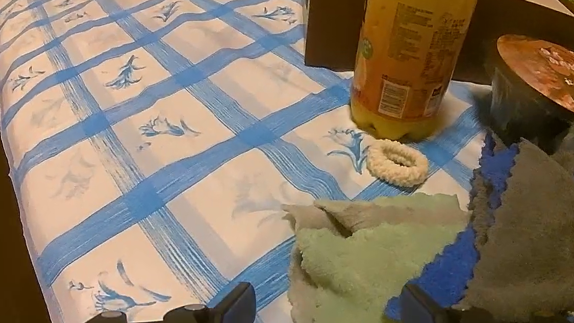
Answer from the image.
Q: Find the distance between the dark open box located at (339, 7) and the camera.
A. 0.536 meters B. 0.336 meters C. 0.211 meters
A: B
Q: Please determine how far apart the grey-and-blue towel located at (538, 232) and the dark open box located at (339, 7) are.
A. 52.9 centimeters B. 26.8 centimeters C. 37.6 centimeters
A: B
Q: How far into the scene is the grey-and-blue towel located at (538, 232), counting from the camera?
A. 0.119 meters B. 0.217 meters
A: B
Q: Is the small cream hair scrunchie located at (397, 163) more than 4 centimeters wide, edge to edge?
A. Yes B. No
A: A
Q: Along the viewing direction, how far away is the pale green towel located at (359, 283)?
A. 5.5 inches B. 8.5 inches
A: B
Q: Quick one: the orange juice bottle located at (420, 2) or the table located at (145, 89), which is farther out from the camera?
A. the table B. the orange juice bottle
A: A
